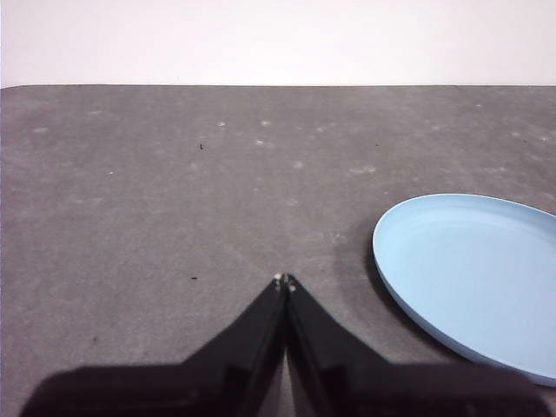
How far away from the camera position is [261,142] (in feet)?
1.75

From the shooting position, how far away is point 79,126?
1.801ft

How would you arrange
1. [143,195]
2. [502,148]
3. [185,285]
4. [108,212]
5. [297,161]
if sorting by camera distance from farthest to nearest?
[502,148]
[297,161]
[143,195]
[108,212]
[185,285]

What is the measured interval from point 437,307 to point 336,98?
1.675ft

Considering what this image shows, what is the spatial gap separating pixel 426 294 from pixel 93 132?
46.5 centimetres

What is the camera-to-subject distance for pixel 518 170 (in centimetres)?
50.1

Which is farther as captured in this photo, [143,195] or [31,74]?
[31,74]

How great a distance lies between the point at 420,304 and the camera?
287 millimetres

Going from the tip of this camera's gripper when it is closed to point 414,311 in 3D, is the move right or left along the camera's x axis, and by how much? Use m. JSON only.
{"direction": "right", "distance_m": 0.085}

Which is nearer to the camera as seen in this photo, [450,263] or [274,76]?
[450,263]

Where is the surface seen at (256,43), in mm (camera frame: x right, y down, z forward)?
(-51, -304, 723)

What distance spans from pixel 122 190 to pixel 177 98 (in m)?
0.32

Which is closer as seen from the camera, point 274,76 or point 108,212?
point 108,212

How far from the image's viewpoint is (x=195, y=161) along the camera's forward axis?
0.48 metres

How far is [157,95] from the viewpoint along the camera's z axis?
26.74 inches

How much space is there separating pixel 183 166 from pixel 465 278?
31.9cm

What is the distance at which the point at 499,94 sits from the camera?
30.87 inches

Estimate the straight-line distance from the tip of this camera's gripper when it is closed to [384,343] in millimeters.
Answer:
157

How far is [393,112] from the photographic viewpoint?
665 millimetres

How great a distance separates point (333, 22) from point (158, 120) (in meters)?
0.37

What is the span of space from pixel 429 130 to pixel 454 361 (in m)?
0.43

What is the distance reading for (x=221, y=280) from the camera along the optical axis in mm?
304

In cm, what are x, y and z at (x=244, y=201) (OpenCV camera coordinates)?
(-4.1, -0.8, 40.5)

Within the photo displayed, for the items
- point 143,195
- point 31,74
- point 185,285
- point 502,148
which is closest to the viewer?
point 185,285

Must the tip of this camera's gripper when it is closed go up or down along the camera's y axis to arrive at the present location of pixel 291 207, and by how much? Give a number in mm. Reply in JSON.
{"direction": "up", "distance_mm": 29}

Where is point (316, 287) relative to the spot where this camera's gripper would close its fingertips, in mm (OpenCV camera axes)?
(25, 34, 170)

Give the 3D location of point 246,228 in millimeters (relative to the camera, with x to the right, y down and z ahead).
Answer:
(-36, 17, 365)
